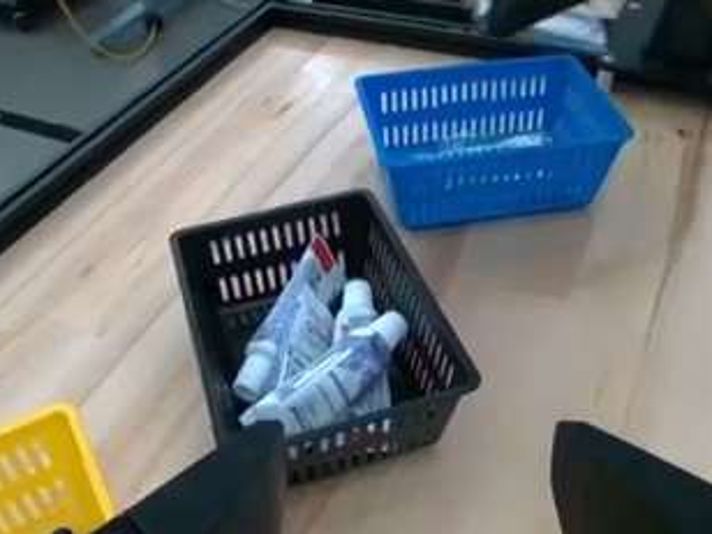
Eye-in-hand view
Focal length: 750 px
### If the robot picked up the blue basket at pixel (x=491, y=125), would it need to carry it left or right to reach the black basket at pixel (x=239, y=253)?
left

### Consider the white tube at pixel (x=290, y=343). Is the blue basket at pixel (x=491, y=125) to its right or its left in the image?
right

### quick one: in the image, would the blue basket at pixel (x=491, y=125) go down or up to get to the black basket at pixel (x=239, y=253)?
down

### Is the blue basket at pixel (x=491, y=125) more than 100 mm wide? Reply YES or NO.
YES

